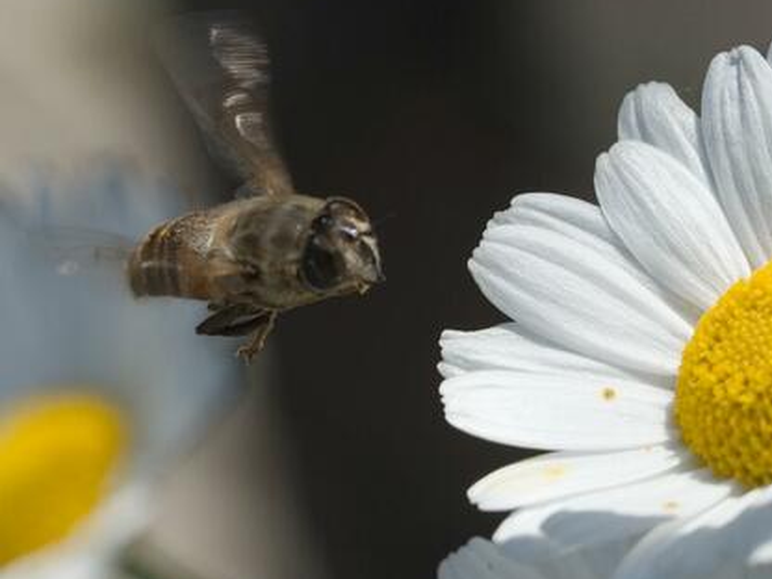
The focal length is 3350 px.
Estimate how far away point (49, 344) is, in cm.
23.7
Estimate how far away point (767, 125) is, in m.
0.170
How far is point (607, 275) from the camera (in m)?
0.173
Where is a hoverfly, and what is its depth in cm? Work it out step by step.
Pixel: (262, 214)
Endpoints: (203, 17), (258, 351)
Apparent size = sqrt((258 - 203)^2 + (351 - 17)^2) = 338 px
Physical size: about 1.8 cm
Distance = focal length * physical size / apparent size = 3350 * 1.8 / 338 = 17.8 cm
